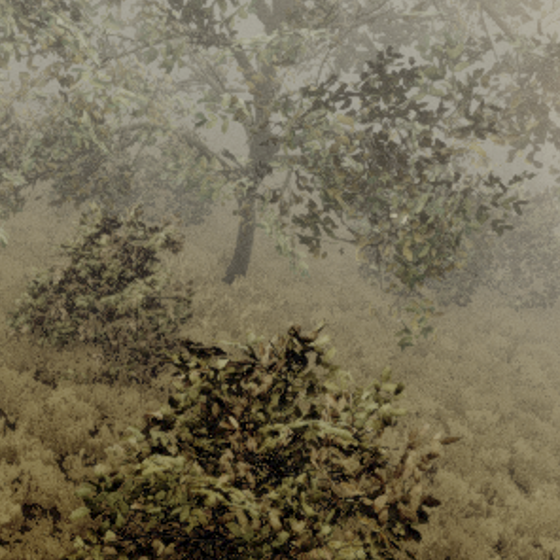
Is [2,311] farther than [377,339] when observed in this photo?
No

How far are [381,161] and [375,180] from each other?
0.29 m

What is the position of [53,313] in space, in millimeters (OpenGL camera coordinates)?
(-3659, -579, -9475)

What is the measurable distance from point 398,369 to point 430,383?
104 centimetres

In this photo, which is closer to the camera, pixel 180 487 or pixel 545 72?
pixel 180 487

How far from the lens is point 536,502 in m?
8.43

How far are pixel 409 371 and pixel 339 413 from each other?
8.16 m

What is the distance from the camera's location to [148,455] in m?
4.64

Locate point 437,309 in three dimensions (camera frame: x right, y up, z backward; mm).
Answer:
(4042, -874, -16090)

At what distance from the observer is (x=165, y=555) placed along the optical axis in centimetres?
434

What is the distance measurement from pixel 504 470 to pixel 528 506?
629mm

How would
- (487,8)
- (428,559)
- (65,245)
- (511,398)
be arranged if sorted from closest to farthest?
(428,559), (65,245), (511,398), (487,8)

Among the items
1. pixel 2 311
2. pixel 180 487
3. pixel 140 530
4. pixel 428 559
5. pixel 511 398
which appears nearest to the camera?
pixel 180 487

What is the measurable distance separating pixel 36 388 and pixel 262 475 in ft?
15.9

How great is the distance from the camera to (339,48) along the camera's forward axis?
17.3m

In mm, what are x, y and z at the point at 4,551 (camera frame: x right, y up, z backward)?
(-2829, -2801, -5772)

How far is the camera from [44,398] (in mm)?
8680

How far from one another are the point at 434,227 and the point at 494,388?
4.40 m

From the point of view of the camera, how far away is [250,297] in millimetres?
14385

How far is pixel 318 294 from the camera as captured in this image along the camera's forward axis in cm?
1571

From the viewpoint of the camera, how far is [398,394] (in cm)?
508

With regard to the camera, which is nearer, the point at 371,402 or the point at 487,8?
the point at 371,402

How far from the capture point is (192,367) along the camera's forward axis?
546cm
